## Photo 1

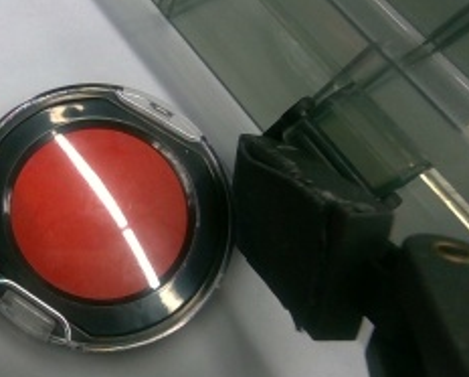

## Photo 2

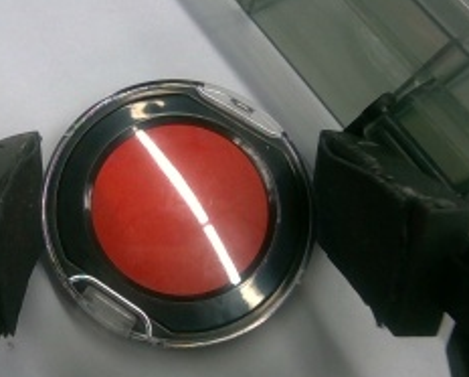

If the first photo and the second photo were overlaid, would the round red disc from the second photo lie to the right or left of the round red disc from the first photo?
right

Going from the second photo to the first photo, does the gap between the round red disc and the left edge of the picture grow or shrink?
shrink

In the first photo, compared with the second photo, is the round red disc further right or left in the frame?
left

